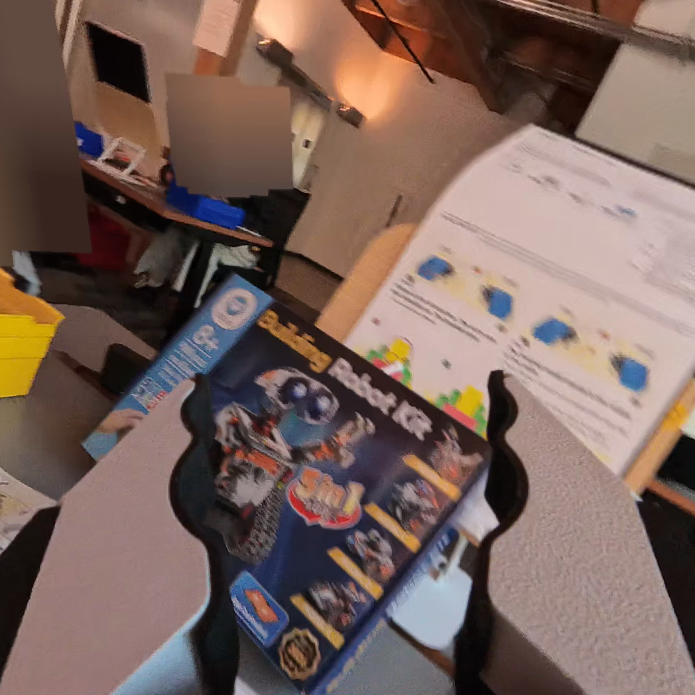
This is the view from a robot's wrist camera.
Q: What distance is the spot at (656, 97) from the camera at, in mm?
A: 4156 mm
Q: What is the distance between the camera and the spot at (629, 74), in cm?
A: 425.1 cm
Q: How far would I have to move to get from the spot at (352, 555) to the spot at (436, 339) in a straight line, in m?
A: 0.234 m
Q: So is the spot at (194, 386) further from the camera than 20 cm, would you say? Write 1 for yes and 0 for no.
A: 0
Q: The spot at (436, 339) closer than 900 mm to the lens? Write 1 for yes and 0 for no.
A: 1
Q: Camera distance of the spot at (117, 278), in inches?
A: 141.5 in
